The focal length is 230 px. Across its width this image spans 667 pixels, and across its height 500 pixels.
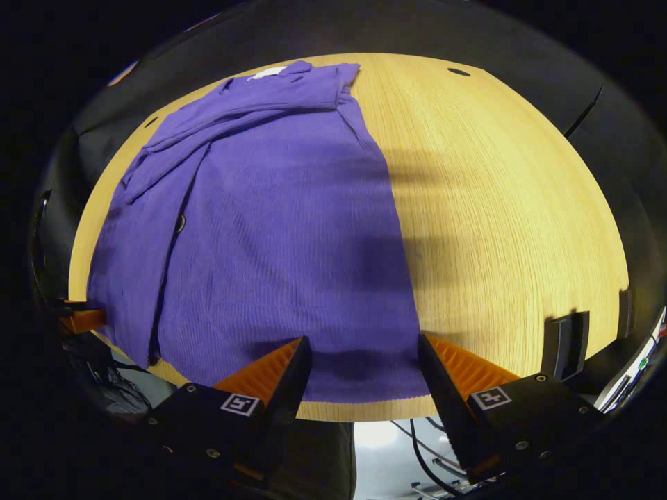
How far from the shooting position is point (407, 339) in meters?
0.128

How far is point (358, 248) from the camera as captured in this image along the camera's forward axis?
0.151 meters

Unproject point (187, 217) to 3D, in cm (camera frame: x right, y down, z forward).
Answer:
(-13.7, -3.5, 17.5)

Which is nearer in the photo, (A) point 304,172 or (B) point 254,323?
(B) point 254,323

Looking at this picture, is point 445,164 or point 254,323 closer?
point 254,323

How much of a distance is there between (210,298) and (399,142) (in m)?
0.229

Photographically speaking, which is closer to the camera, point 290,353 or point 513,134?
point 290,353

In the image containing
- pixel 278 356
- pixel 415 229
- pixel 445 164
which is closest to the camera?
pixel 278 356

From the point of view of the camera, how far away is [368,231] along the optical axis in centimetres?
15.6

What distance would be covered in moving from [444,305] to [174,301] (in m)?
0.210

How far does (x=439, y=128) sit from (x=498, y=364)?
26.9 centimetres

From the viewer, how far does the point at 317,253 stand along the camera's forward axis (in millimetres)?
152

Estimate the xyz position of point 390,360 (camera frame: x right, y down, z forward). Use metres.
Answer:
(0.034, 0.080, 0.123)

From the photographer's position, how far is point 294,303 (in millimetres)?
140

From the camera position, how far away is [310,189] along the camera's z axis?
17.0cm

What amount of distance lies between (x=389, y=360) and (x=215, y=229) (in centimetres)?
17.0

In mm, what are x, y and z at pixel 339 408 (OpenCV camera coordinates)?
(0, 123, 117)

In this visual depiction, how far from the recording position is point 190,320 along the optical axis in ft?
0.468

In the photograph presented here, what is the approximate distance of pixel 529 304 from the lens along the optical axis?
123mm

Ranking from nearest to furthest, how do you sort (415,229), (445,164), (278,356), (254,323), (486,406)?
(486,406) < (278,356) < (254,323) < (415,229) < (445,164)

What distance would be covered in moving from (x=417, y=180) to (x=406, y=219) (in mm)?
47

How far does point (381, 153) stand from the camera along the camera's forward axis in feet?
0.594

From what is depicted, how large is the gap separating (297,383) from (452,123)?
12.56 inches
